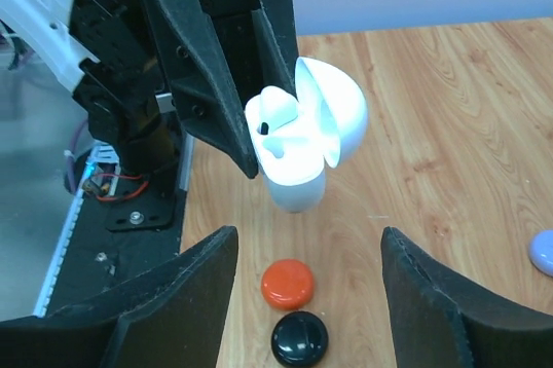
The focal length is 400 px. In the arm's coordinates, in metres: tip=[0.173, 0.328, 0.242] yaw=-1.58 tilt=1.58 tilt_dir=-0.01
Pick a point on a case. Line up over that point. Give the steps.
Case: pixel (299, 160)
Spot straight below the gripper: (308, 237)
Error right in the image: about -0.003 m
Error up in the image: about 0.010 m
Image right, in the arm's axes = (cos(yaw), sin(yaw)) = (cos(-1.58), sin(-1.58)) = (-0.009, -1.000)
Image up, in the arm's axes = (-sin(yaw), cos(yaw)) = (1.000, -0.009)
Move = error right * image right + error up * image up = -0.003 * (-0.009, -1.000) + 0.010 * (1.000, -0.009) = (0.010, 0.003) m
Goal = tip + move = (0.173, 0.328) + (0.010, 0.003) = (0.183, 0.331) m
Distance to move = sqrt(0.010^2 + 0.003^2) = 0.010 m
Lined up already (within 0.02 m)? 0.010 < 0.02, so yes
